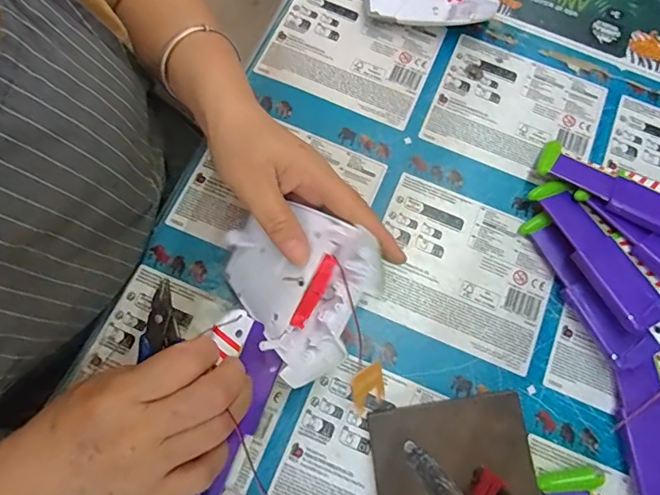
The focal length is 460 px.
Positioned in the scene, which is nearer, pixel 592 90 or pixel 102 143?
pixel 102 143

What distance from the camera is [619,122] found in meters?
0.354

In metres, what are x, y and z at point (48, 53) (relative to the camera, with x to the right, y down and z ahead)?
(-0.142, -0.099, 0.238)

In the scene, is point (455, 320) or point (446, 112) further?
point (446, 112)

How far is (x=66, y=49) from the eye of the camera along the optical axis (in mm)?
248

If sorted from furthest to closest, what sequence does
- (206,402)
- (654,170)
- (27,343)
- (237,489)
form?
(654,170) → (237,489) → (27,343) → (206,402)

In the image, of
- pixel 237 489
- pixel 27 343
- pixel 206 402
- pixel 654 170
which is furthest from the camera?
pixel 654 170

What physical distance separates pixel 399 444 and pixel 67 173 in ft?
0.830

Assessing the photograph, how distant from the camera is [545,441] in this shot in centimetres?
30.7

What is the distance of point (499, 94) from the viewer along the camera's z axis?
0.364 meters

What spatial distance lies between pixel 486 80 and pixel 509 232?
133 mm

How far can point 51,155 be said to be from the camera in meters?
0.245

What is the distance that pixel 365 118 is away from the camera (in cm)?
36.2

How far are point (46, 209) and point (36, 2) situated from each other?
0.104 m

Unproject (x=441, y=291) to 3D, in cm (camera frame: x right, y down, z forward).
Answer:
(8.2, 3.2, 33.2)

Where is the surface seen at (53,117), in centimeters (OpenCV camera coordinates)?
(-13.8, -6.6, 23.9)

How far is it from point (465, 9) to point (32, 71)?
0.312m

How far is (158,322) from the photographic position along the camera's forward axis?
0.260 meters

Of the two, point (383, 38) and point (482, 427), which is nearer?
point (482, 427)

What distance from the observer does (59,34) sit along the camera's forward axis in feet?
0.801

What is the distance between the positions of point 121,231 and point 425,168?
22.1 cm

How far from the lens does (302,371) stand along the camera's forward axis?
29.0cm

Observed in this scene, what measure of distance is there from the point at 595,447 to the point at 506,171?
20.4 centimetres
